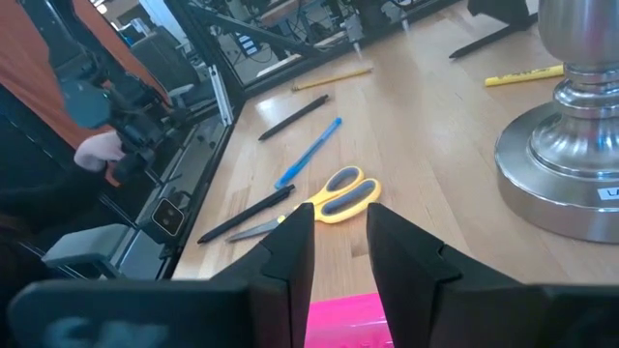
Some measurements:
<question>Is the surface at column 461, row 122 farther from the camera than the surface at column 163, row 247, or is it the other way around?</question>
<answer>The surface at column 163, row 247</answer>
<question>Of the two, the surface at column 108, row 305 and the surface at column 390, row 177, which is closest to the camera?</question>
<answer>The surface at column 108, row 305</answer>
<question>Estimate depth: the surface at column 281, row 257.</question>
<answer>0.070 m</answer>
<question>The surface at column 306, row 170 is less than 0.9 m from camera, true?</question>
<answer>Yes</answer>
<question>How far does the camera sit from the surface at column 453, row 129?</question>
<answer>0.357 m</answer>
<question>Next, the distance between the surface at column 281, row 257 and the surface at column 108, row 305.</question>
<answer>0.039 m</answer>
